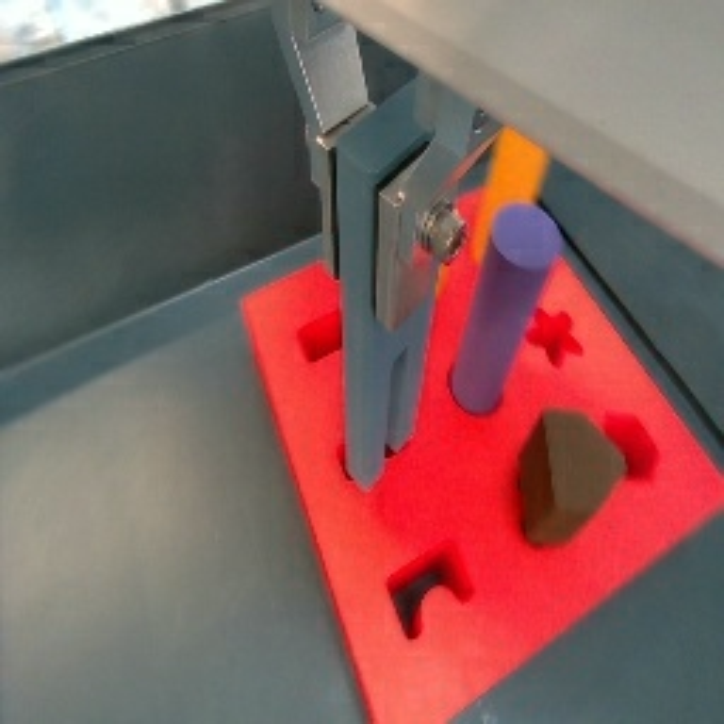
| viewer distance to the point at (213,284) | 382 mm. |
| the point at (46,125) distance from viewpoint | 281 mm. |
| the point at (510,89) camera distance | 72 mm. |
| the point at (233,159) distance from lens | 344 mm. |
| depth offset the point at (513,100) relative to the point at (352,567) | -165 mm. |
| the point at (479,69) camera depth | 74 mm. |
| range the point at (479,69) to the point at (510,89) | 6 mm. |
